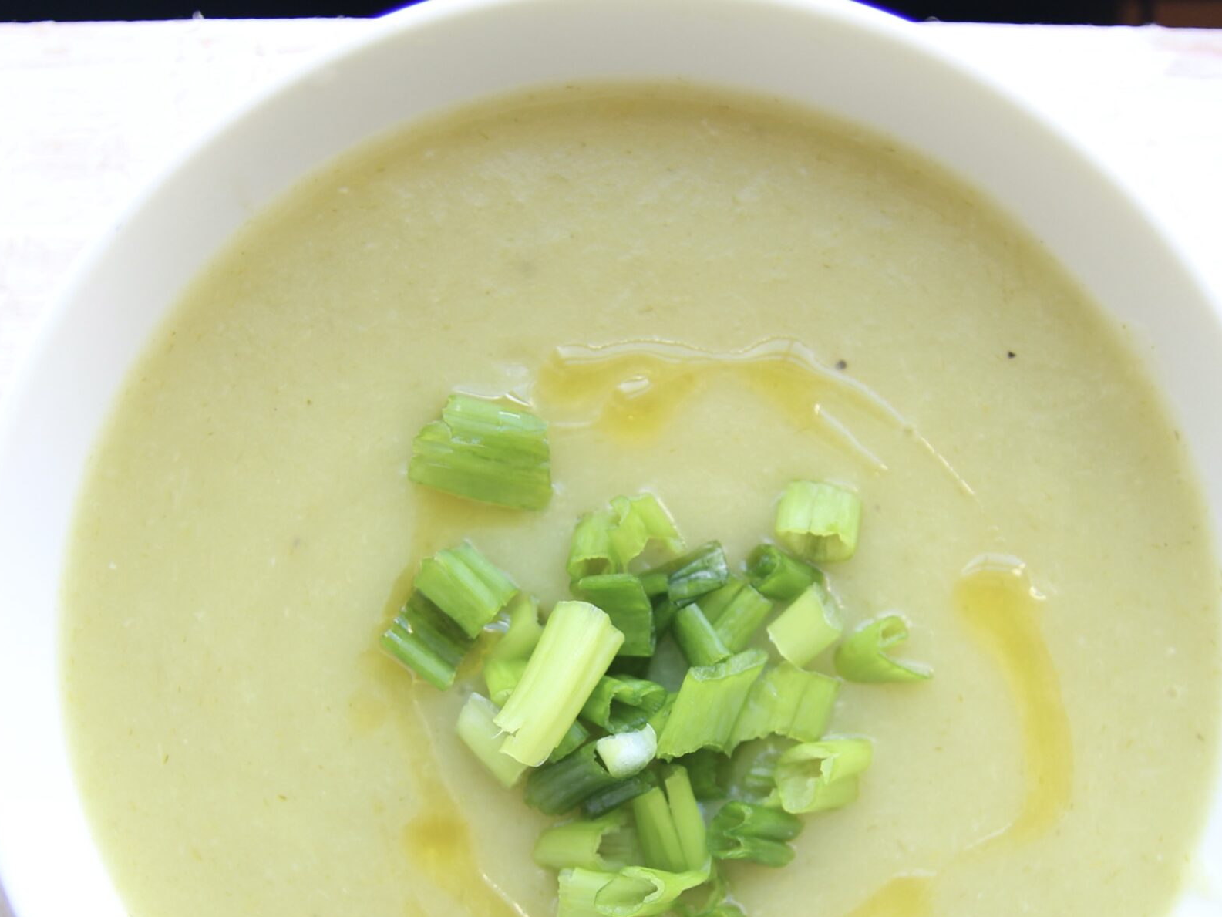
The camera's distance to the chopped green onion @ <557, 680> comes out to 21 cm.
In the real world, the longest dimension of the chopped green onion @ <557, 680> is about 2 cm.
